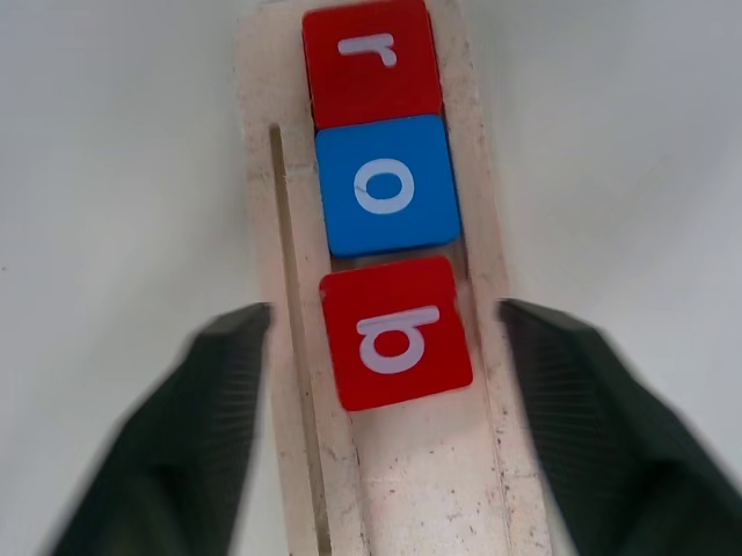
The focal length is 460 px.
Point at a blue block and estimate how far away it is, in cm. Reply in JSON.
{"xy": [385, 170], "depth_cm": 10.9}
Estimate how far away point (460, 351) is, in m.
0.101
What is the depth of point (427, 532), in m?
0.106
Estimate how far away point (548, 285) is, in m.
0.116
